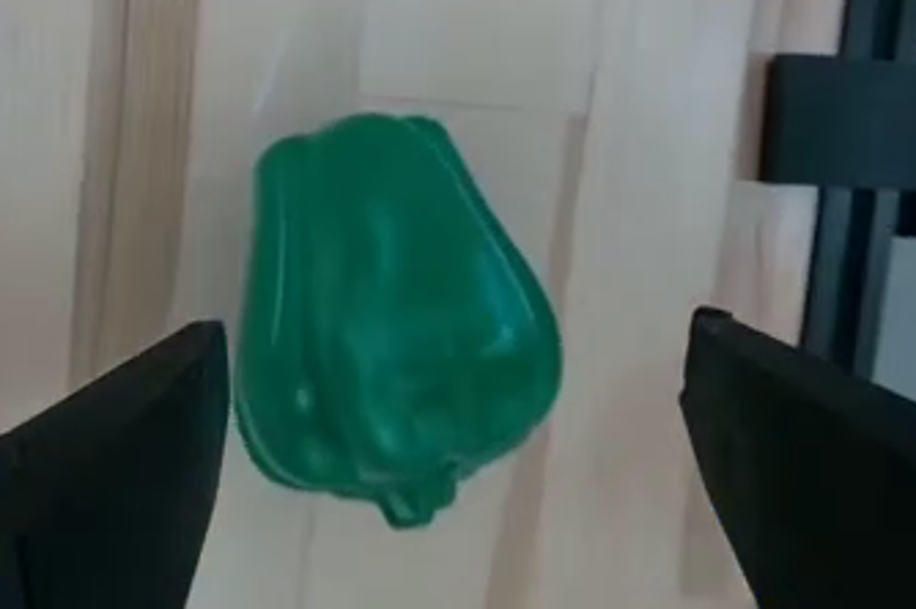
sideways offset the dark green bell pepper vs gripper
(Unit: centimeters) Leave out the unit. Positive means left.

0.6

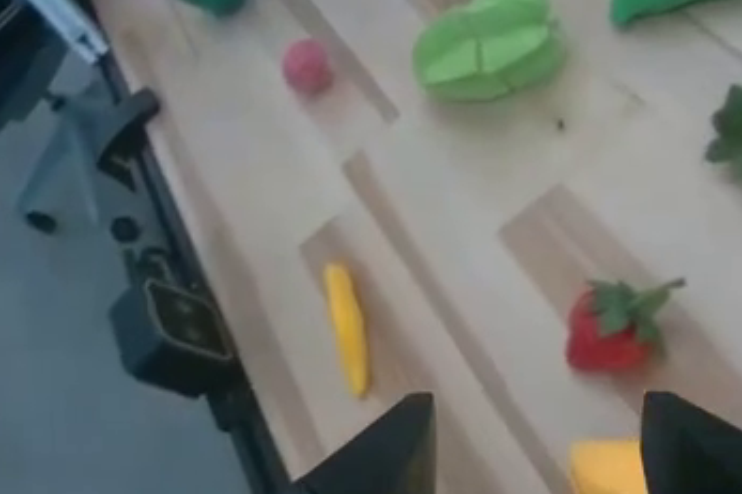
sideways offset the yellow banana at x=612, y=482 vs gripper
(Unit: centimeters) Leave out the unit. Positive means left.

-3.4

